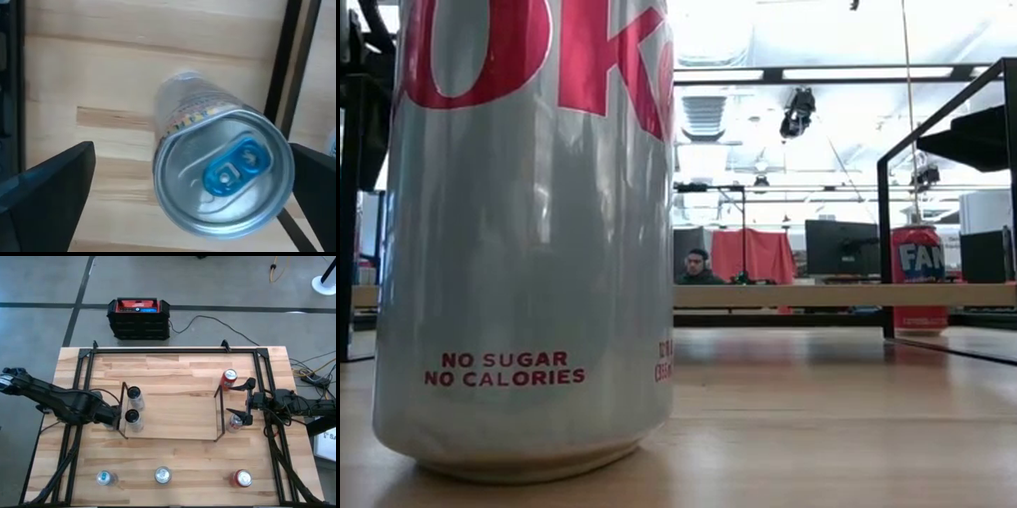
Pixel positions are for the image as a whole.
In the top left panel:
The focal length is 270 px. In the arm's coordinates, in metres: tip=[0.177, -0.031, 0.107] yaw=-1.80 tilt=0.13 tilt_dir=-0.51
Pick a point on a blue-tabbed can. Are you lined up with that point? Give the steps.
Blue-tabbed can: pixel (222, 172)
Where the gripper would land: (190, 153)
Error right in the image: about 0.010 m
Error up in the image: about -0.002 m
Image right, in the arm's axes = (cos(yaw), sin(yaw)) = (cos(-1.80), sin(-1.80)) = (-0.227, -0.974)
Image up, in the arm's axes = (-sin(yaw), cos(yaw)) = (0.974, -0.227)
Move = error right * image right + error up * image up = 0.010 * (-0.227, -0.974) + (-0.002) * (0.974, -0.227) = (-0.004, -0.009) m
Target = tip + move = (0.177, -0.031) + (-0.004, -0.009) = (0.173, -0.040) m
Length of the move = sqrt((-0.004)^2 + (-0.009)^2) = 0.010 m
Lined up (within 0.02 m)? 0.010 < 0.02, so yes
